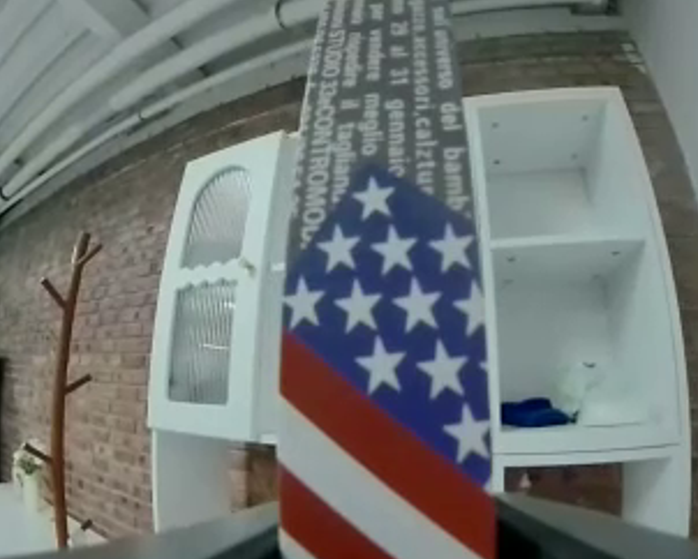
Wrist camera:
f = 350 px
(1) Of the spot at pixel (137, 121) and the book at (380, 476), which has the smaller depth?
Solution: That's the book at (380, 476).
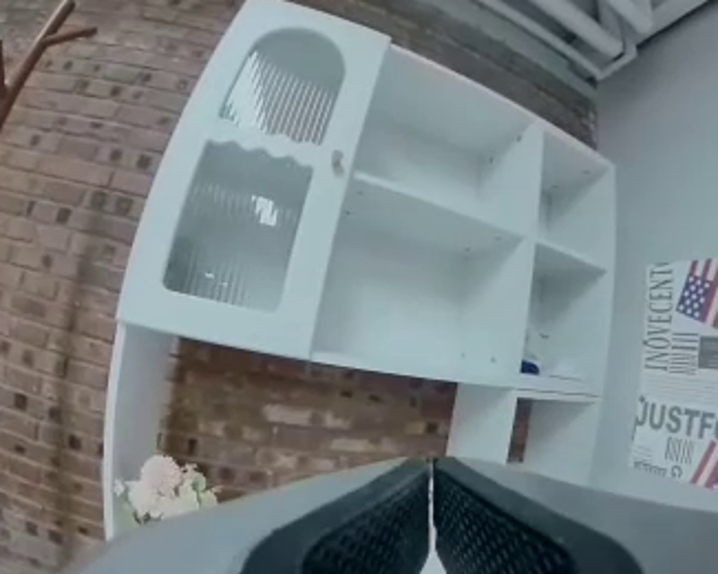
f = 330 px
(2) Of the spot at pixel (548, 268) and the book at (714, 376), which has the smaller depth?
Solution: That's the book at (714, 376).
